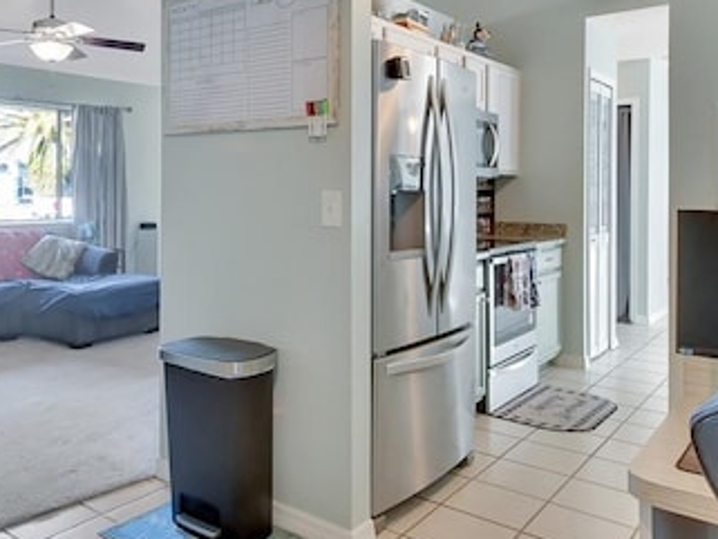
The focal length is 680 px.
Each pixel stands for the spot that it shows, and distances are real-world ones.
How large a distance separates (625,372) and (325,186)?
11.6 feet

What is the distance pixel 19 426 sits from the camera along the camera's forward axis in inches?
139

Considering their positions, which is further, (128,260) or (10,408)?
(128,260)

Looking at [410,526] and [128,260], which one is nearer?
[410,526]

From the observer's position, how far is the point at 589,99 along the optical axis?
509 cm

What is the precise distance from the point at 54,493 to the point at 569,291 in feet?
12.4

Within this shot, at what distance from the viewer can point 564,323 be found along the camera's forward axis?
5.23 metres

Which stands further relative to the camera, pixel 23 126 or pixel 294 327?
pixel 23 126

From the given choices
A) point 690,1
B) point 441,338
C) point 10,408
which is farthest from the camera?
point 10,408

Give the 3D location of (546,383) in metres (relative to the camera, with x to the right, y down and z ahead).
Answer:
(1.24, 0.77, 4.78)

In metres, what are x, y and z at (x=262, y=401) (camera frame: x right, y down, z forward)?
(-0.36, 0.48, 2.45)

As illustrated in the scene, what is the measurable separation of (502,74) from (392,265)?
2.78 metres

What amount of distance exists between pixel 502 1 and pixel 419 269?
3337 millimetres

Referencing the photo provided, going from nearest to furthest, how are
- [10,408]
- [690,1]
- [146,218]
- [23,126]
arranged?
[690,1]
[10,408]
[23,126]
[146,218]

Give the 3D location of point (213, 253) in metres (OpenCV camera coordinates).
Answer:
(-0.60, -0.06, 2.71)

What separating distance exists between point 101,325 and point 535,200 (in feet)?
11.8

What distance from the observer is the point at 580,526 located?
2.76m

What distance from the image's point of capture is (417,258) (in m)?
2.74

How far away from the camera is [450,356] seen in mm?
2951

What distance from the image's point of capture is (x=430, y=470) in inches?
113

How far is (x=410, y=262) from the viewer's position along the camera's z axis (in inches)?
106

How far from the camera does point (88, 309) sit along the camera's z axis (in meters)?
5.38

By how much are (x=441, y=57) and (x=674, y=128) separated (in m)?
1.70
